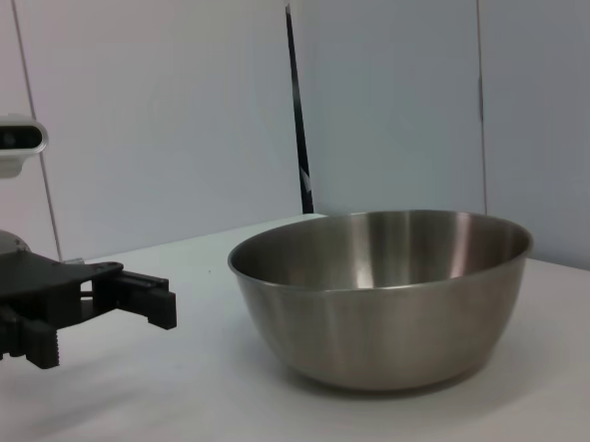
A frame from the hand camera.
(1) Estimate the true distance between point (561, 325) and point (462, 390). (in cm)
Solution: 14.2 cm
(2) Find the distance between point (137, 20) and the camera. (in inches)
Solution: 35.0 in
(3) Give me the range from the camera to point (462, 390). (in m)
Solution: 0.412 m
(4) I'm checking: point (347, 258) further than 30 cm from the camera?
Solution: Yes
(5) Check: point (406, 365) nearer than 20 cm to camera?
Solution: No
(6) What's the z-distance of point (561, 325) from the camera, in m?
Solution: 0.503 m
